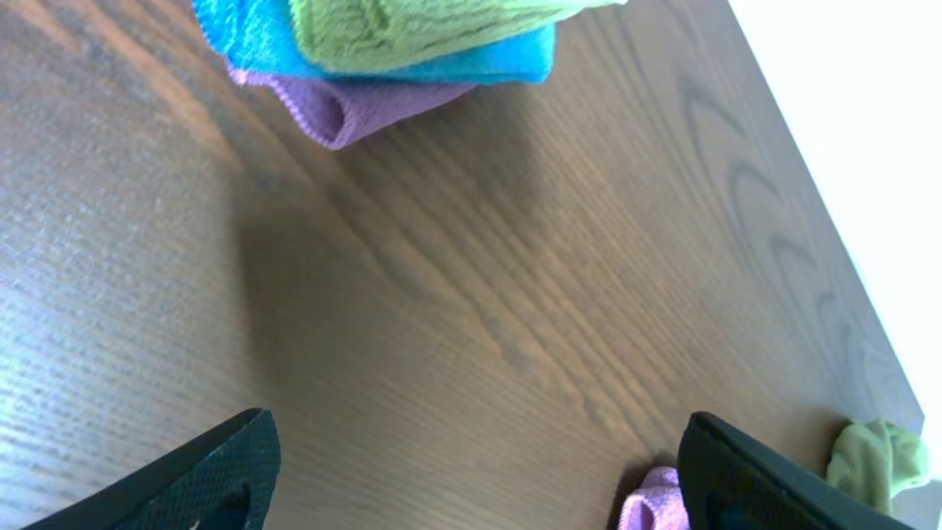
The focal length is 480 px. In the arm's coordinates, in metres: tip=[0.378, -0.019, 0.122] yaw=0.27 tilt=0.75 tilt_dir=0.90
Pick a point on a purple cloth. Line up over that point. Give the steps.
Purple cloth: at (342, 109)
Going straight down, the gripper lands at: (282, 333)
Gap right in the image: about 0.016 m
Gap up in the image: about 0.090 m
Image right, in the arm's axes = (cos(yaw), sin(yaw)) = (cos(0.27), sin(0.27)) = (0.964, 0.267)
Image up, in the arm's axes = (-sin(yaw), cos(yaw)) = (-0.267, 0.964)
Move = gap right * image right + gap up * image up = 0.016 * (0.964, 0.267) + 0.090 * (-0.267, 0.964) = (-0.009, 0.091) m
Goal = tip + move = (0.378, -0.019) + (-0.009, 0.091) = (0.369, 0.072) m
Length of the move = sqrt((-0.009)^2 + 0.091^2) = 0.091 m
Lined up to begin with (within 0.02 m)? 0.091 >= 0.02, so no
